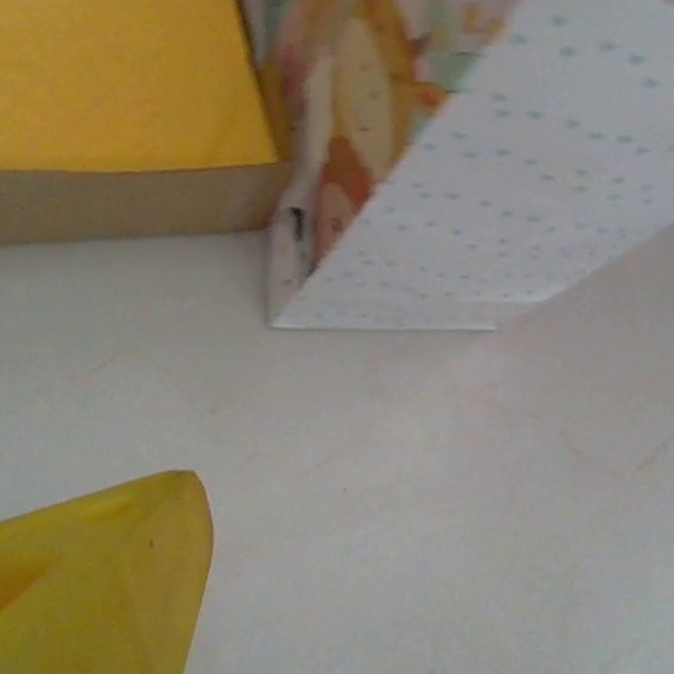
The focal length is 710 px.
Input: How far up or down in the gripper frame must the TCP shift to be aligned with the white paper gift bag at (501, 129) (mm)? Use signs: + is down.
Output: -19
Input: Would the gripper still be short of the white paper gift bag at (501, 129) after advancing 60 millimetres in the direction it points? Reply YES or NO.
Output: YES.
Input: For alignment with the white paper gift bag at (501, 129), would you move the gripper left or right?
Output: right
